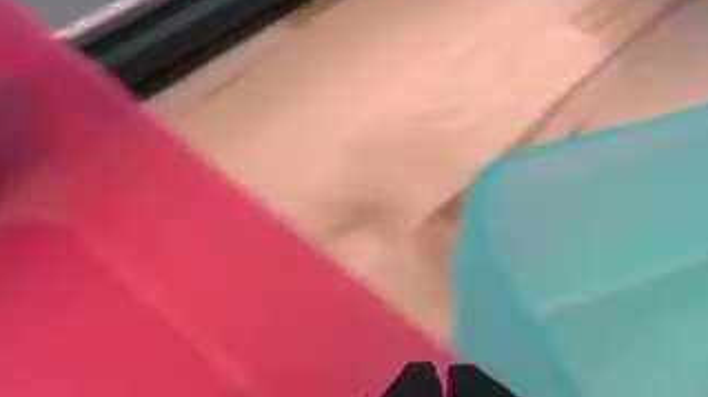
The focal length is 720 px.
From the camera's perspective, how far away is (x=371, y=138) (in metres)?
0.238

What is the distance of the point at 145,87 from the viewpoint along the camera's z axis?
0.239 m

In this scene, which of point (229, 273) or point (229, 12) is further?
point (229, 12)

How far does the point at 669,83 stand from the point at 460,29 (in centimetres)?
8.1

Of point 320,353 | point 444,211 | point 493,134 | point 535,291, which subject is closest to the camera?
point 320,353

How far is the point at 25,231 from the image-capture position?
0.202 metres

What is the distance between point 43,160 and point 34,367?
0.203 ft

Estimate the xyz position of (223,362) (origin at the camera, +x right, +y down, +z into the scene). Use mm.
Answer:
(-34, 42, 183)

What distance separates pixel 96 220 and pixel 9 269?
0.085ft

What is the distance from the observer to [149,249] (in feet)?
0.647

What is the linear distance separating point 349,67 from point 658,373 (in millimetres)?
143

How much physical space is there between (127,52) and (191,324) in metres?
0.094

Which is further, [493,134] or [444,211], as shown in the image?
[493,134]

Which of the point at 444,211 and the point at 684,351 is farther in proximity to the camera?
the point at 444,211

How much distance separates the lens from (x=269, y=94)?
0.808ft

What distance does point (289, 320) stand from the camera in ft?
0.601

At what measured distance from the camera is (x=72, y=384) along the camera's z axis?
0.578 ft

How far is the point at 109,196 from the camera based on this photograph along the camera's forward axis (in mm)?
205

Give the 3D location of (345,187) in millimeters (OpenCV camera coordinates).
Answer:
(-3, -3, 224)

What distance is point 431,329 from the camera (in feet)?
0.637

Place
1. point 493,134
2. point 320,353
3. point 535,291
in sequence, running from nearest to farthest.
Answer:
point 320,353
point 535,291
point 493,134

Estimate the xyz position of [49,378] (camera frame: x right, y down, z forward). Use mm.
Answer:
(-76, 45, 177)

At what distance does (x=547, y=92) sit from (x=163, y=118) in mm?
133
